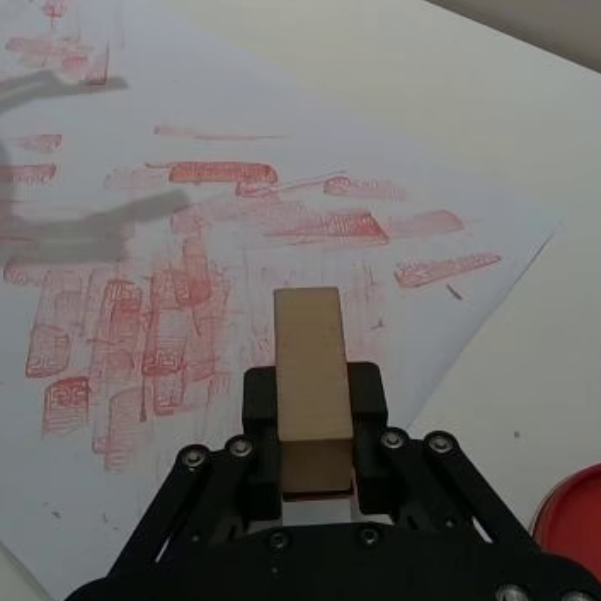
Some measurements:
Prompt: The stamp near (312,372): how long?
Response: around 50 mm

